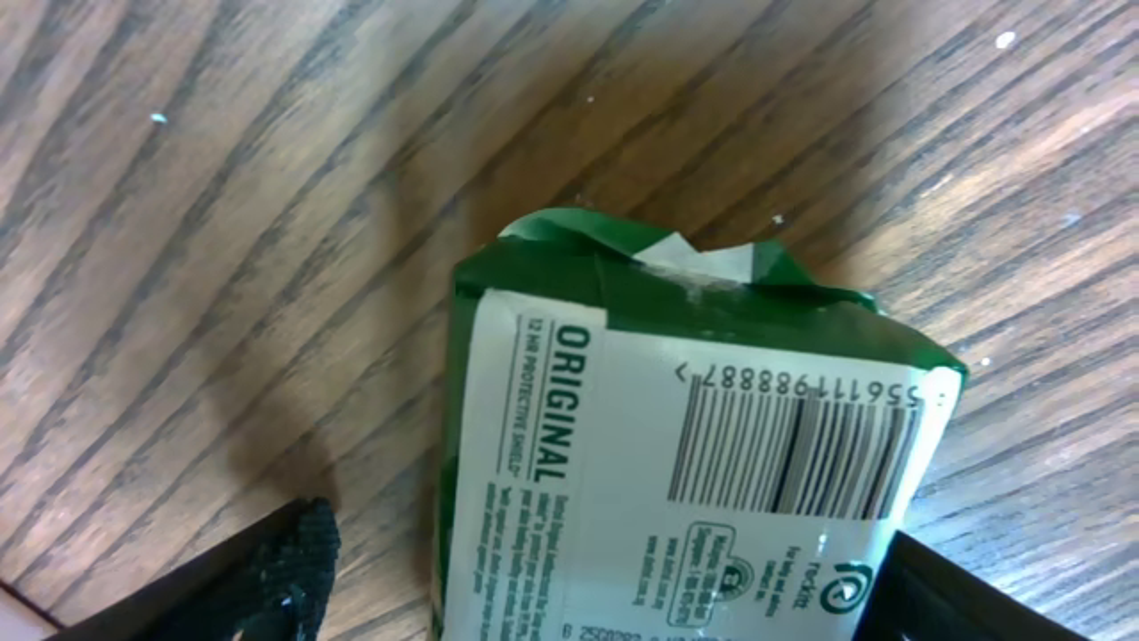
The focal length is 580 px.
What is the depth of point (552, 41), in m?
0.072
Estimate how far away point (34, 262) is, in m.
0.087
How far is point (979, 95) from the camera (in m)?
0.071
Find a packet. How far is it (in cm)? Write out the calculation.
Location: (712, 481)
Endpoints: (446, 420), (932, 454)
Apparent span = √((932 - 446)² + (454 - 420)²) = 487 px
Physical span ≈ 5.2 cm
Depth = focal length × physical span / apparent span = 580 × 5.2 / 487 = 6.2 cm
